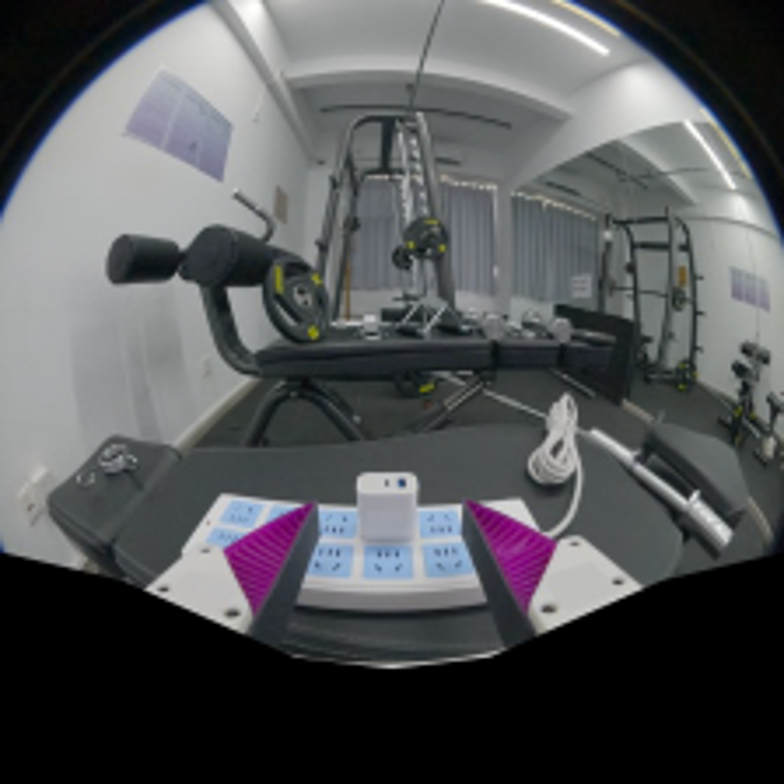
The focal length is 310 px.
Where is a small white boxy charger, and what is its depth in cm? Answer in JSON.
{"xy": [386, 505], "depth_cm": 21.3}
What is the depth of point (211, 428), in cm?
152.1
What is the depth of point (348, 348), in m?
0.756
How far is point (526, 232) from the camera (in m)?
4.071
